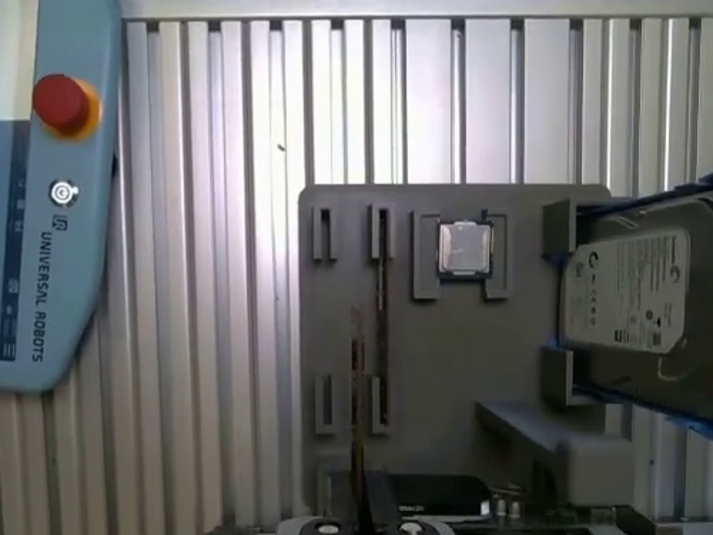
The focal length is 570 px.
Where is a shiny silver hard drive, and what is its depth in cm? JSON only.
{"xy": [652, 274], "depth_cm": 27.7}
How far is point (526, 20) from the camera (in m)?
0.366
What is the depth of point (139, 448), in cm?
38.6
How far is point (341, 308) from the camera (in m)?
0.370
